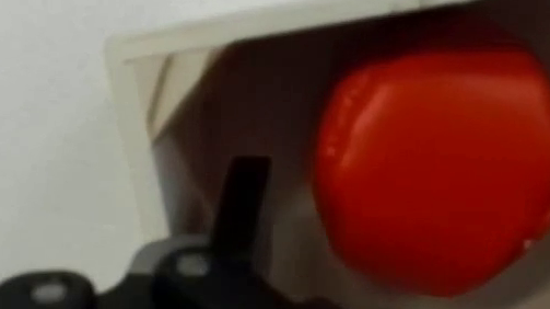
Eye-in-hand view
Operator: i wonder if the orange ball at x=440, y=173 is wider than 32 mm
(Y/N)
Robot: Y.
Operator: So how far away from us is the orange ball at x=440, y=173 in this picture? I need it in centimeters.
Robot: 15
